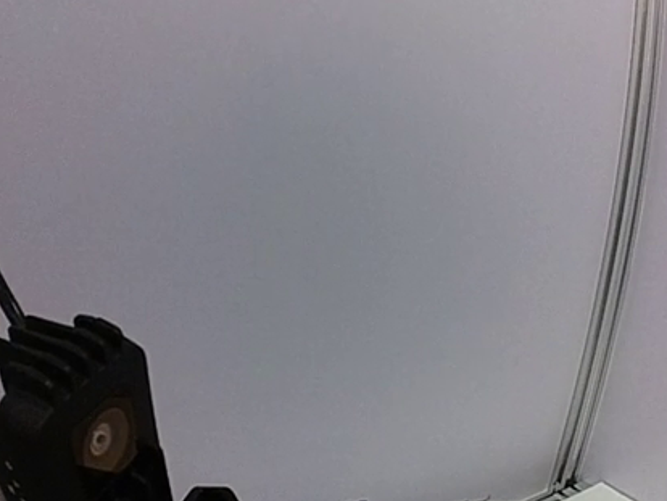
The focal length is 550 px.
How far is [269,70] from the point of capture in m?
0.446

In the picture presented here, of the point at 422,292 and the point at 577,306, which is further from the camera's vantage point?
the point at 577,306

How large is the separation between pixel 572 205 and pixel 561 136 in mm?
91

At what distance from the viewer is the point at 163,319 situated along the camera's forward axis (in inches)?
17.82

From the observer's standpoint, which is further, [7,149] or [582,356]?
[582,356]

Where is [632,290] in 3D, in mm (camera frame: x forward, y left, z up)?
(671, -405, -57)

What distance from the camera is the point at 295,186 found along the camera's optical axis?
480 mm

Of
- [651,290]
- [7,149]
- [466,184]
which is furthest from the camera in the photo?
[651,290]

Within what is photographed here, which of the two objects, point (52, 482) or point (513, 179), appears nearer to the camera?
point (52, 482)

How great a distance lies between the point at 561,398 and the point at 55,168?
68.8 cm

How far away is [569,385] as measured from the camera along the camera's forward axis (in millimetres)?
720

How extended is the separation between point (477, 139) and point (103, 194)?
36.8cm

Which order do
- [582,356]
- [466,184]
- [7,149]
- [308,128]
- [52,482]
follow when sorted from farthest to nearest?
[582,356] → [466,184] → [308,128] → [7,149] → [52,482]

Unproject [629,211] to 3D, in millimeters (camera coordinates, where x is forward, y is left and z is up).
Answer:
(662, -394, 52)

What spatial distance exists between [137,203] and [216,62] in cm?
13.0

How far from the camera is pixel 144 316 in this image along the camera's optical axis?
44.5 centimetres

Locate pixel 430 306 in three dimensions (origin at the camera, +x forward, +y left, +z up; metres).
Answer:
(0.574, -0.103, -0.060)

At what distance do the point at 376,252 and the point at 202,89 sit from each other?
224mm

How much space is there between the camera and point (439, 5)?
498 millimetres

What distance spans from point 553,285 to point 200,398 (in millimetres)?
444

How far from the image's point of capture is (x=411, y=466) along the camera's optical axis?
0.616 meters

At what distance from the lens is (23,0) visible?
347 millimetres

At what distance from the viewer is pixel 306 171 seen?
48.1cm
